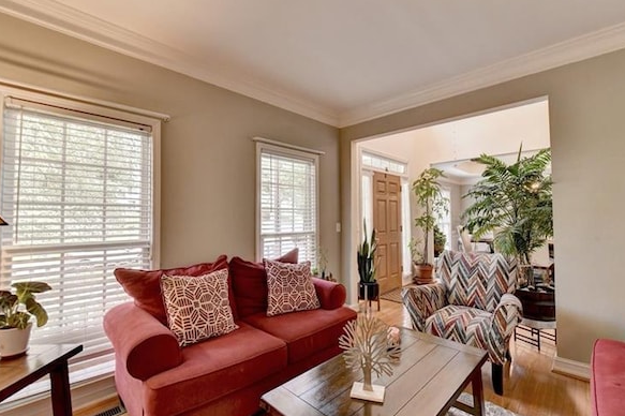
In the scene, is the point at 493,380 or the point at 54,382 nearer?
the point at 54,382

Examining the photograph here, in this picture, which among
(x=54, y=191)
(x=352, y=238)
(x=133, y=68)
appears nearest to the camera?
(x=54, y=191)

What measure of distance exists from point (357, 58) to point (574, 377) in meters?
3.10

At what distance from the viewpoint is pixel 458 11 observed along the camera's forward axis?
6.28 ft

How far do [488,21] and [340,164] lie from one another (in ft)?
7.31

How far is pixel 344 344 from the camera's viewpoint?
1.35 m

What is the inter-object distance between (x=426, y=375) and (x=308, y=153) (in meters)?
2.65

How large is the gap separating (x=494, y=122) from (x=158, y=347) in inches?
205

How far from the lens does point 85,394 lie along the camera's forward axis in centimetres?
192

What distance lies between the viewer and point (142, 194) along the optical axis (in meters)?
2.26

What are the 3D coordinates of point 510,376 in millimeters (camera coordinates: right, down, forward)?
(1562, 1328, 2164)

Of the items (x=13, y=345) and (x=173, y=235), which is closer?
(x=13, y=345)

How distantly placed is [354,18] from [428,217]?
396cm

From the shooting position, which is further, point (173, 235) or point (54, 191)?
point (173, 235)

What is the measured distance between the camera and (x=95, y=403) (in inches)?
76.0

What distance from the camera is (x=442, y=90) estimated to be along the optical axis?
2.94m

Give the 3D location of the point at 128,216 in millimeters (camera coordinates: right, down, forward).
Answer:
(-1374, 63, 2192)

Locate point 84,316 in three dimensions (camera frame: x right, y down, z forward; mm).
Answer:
(-1526, 732, 1956)

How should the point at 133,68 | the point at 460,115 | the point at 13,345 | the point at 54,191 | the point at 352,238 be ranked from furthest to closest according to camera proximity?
1. the point at 352,238
2. the point at 460,115
3. the point at 133,68
4. the point at 54,191
5. the point at 13,345

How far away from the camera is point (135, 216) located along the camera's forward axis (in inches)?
87.5

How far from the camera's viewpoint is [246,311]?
2.32 m

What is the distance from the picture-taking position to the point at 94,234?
204 centimetres

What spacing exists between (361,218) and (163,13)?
323 centimetres
